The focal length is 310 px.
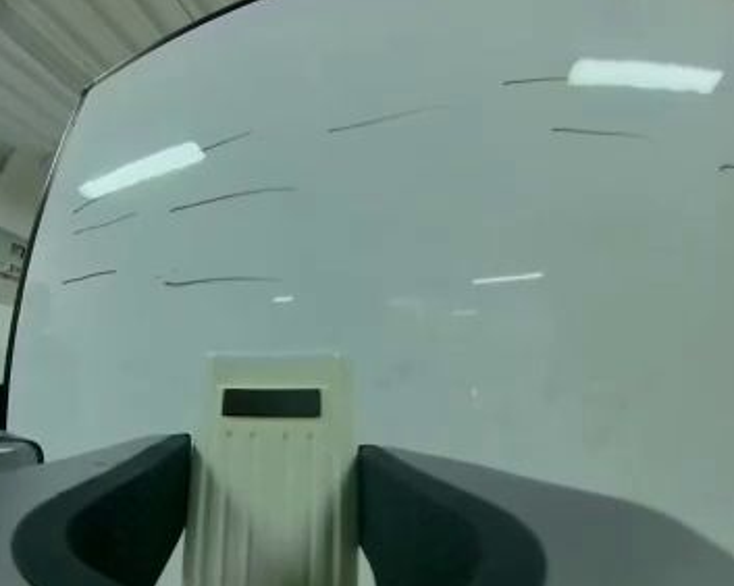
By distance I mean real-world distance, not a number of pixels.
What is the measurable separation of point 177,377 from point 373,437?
15.7 cm

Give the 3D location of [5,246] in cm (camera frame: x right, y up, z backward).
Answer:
(-264.3, 36.2, -134.9)

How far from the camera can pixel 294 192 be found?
241 mm

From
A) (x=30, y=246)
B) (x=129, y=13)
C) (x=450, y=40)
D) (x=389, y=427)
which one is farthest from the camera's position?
(x=129, y=13)

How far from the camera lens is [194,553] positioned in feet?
0.212

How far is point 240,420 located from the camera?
3.37 inches

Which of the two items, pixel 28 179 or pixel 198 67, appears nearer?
pixel 198 67

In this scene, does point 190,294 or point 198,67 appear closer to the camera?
point 190,294

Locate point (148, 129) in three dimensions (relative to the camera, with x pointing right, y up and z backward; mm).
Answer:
(-261, 210, -301)

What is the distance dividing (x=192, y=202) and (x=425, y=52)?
26.5cm

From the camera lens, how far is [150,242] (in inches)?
9.97

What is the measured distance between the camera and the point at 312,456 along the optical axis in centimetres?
8.4

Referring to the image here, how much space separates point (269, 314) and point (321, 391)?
13.7 cm

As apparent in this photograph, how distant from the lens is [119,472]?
0.056 metres

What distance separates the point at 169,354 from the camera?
0.723 ft

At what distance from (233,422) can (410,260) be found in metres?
0.158

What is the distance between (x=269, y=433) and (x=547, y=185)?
235mm

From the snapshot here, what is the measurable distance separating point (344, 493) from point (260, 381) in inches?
1.63

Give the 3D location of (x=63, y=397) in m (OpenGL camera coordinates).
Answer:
(-0.312, -0.117, -0.224)

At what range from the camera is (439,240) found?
215 mm

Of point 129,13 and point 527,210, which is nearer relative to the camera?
point 527,210

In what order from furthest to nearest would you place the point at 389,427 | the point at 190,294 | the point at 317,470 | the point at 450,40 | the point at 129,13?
the point at 129,13 → the point at 450,40 → the point at 190,294 → the point at 389,427 → the point at 317,470

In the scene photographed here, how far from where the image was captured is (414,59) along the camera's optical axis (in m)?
0.262
